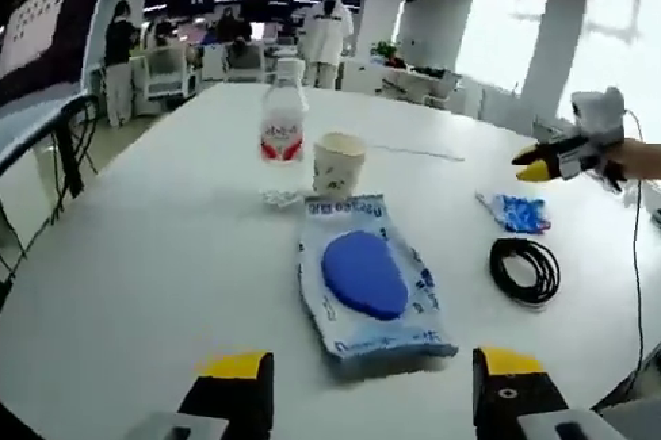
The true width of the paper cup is 0.05 metres.
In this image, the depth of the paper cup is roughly 0.31 metres.
